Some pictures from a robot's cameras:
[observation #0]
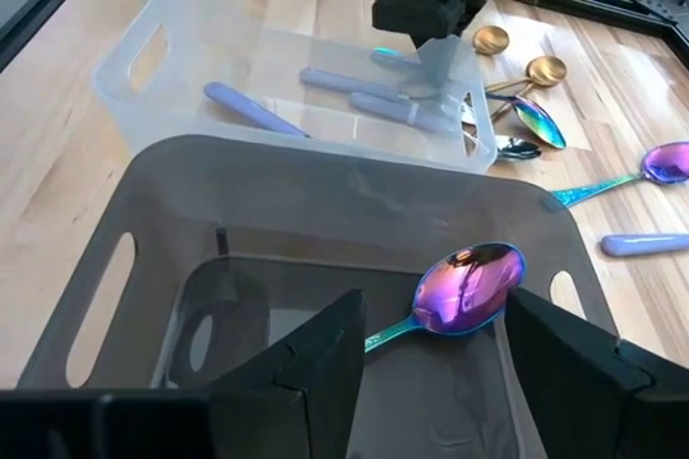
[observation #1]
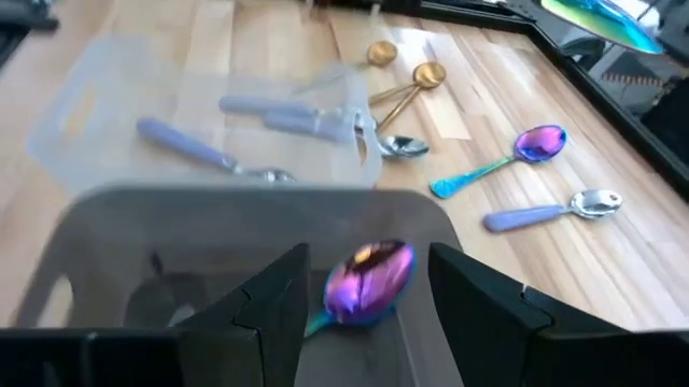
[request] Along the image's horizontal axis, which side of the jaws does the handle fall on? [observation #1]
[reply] left
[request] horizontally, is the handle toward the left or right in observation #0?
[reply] right
